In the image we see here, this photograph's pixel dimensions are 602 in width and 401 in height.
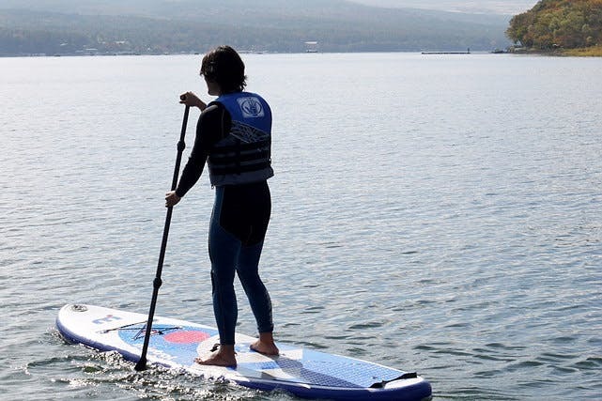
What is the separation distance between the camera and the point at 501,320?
12.9 metres

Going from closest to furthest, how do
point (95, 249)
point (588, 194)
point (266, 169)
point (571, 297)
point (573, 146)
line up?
point (266, 169) < point (571, 297) < point (95, 249) < point (588, 194) < point (573, 146)

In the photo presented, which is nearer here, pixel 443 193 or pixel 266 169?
pixel 266 169

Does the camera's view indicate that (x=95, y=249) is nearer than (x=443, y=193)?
Yes

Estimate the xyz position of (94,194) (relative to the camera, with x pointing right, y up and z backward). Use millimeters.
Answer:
(-4920, 134, -24844)

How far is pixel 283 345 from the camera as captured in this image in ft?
35.2

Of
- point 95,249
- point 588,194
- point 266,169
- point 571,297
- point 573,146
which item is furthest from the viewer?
point 573,146

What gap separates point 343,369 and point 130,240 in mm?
9211

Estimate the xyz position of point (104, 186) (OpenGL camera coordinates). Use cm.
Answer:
(-499, 36, -2650)

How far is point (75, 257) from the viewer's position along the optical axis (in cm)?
1694

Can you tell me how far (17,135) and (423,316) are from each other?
36423mm

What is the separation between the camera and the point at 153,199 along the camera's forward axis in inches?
951

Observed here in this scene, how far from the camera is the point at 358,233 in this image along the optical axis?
18.9 metres

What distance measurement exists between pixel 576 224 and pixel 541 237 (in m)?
1.64

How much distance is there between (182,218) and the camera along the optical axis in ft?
68.9

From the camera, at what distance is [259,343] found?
10406mm

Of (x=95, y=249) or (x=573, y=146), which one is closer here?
(x=95, y=249)

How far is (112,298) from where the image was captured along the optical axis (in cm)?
1424

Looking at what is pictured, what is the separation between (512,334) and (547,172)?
16829 mm

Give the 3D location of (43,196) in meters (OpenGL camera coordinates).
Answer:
(-6.03, 0.09, -24.44)

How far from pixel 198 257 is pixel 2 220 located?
5888 millimetres

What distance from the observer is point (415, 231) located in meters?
19.1

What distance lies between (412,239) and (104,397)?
29.6ft
